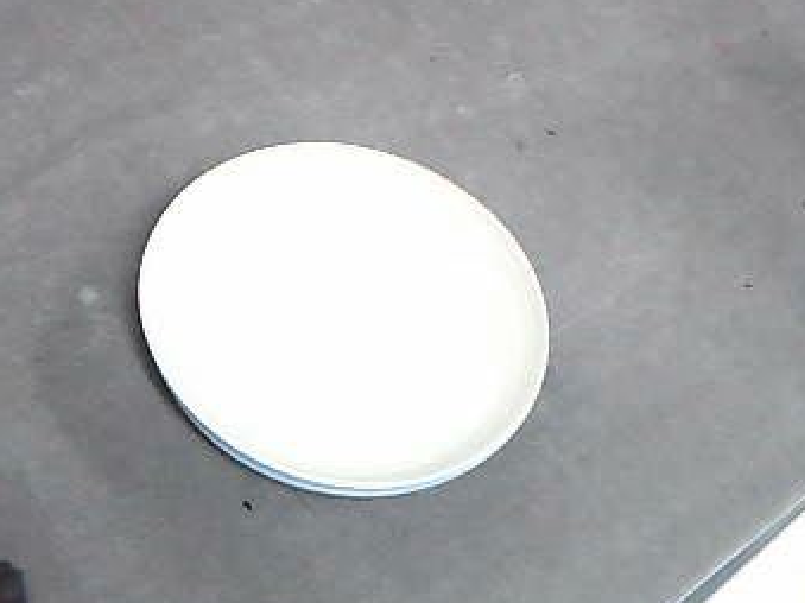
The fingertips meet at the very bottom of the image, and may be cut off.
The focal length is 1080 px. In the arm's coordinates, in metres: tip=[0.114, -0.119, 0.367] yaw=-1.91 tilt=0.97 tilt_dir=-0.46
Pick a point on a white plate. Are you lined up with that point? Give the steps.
White plate: at (345, 316)
Going straight down, the gripper lands: below the image
Offset right in the image ~ 0.013 m
Offset up in the image ~ 0.267 m
Image right, in the arm's axes = (cos(yaw), sin(yaw)) = (cos(-1.91), sin(-1.91)) = (-0.333, -0.943)
Image up, in the arm's axes = (-sin(yaw), cos(yaw)) = (0.943, -0.333)
Move = offset right * image right + offset up * image up = 0.013 * (-0.333, -0.943) + 0.267 * (0.943, -0.333) = (0.247, -0.101) m
Target = tip + move = (0.114, -0.119) + (0.247, -0.101) = (0.361, -0.220) m
Length of the move = sqrt(0.247**2 + (-0.101)**2) = 0.267 m
Lined up (within 0.02 m)? 0.267 >= 0.02, so no
